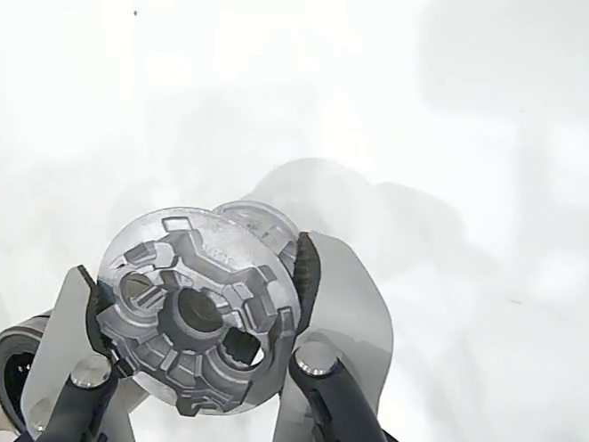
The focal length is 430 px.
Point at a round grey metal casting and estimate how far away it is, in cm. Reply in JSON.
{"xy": [197, 323], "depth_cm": 10.8}
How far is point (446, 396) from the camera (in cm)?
15.6
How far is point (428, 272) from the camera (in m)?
0.147
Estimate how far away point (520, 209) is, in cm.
13.1
